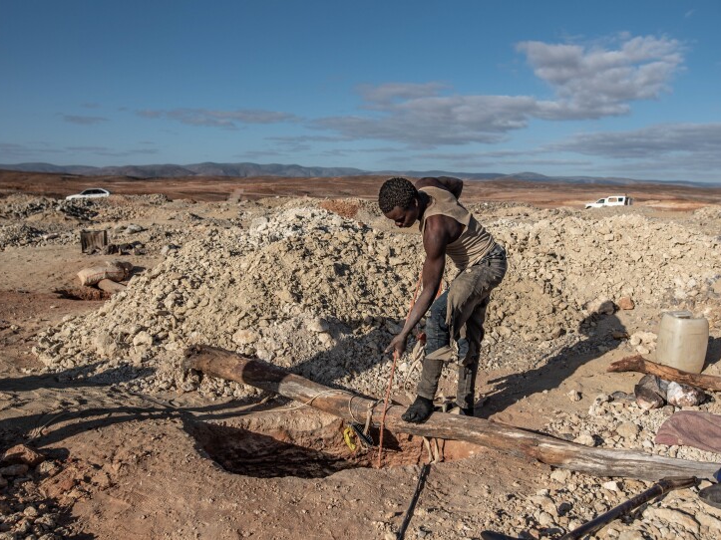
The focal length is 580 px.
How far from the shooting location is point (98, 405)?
12.7ft

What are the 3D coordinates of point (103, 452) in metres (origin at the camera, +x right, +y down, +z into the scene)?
(-1.42, 1.01, 3.28)

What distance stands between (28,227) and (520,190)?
45975 millimetres

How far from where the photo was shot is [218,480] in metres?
3.08

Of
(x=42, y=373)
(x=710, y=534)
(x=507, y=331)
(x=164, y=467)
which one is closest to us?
(x=710, y=534)

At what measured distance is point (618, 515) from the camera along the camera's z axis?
265 cm

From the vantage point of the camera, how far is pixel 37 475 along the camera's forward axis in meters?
3.04

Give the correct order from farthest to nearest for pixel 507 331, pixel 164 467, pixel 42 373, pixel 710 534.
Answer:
1. pixel 507 331
2. pixel 42 373
3. pixel 164 467
4. pixel 710 534

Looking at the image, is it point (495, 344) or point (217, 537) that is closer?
point (217, 537)

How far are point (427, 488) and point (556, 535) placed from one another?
71cm

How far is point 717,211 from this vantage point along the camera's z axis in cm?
1020

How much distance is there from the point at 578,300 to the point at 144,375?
4419 millimetres

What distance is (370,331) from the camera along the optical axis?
5.23 metres

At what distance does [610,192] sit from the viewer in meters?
52.7

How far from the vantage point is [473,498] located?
301cm

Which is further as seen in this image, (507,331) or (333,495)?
(507,331)

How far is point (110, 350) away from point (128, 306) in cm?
74

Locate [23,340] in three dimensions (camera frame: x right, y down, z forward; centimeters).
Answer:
(-315, 66, 557)

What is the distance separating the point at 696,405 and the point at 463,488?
206 centimetres

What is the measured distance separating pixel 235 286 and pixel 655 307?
14.2 feet

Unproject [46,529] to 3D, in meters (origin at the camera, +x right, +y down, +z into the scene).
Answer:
(-1.39, 1.15, 2.65)

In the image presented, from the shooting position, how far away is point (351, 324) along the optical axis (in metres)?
5.24

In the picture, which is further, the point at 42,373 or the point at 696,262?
the point at 696,262
